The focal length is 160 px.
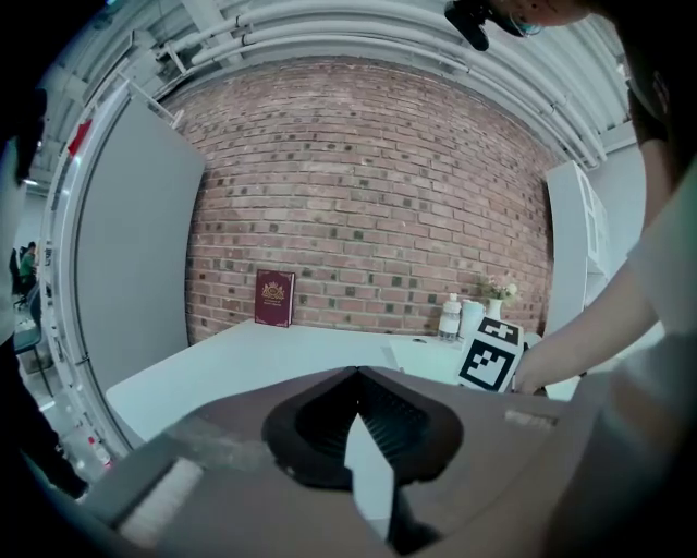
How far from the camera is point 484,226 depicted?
685mm

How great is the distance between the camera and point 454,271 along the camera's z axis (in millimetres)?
693

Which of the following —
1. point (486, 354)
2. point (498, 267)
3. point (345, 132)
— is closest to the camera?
point (486, 354)

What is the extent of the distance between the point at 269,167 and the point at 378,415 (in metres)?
0.907

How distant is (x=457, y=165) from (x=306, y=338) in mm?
1075

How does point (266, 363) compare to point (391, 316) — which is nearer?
point (266, 363)

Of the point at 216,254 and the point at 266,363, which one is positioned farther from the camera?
the point at 216,254

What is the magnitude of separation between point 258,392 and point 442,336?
701 millimetres

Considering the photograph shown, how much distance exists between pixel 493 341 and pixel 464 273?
2.197 feet

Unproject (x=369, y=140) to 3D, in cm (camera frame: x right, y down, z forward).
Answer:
(7.3, -67.5, 62.6)

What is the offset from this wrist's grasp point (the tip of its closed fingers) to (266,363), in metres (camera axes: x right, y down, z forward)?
(-0.230, 0.150, 0.252)

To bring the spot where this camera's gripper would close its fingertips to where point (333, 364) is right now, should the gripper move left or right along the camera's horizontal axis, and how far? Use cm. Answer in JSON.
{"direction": "left", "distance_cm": 6.3}

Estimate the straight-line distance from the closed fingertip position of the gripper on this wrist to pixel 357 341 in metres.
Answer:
0.499

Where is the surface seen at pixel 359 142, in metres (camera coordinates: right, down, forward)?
(0.026, -0.658, 0.626)

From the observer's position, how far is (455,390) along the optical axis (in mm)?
66

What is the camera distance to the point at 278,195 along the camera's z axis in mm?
628

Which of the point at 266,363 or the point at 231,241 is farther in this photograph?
the point at 231,241

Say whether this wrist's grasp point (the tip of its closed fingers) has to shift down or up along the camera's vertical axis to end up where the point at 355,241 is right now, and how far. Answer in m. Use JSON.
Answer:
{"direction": "up", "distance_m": 0.225}

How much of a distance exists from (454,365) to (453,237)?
0.555 m

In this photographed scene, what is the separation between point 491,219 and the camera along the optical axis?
2.247 ft

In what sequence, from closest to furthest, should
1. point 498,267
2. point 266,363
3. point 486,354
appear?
1. point 486,354
2. point 266,363
3. point 498,267

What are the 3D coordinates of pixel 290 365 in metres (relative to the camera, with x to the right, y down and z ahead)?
(-0.161, 0.208, 0.373)

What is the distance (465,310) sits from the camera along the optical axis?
0.606m

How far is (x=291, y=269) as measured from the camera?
65.4cm

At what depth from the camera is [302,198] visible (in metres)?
0.635

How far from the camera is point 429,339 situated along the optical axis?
64.6 cm

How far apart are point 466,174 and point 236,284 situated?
4.088 feet
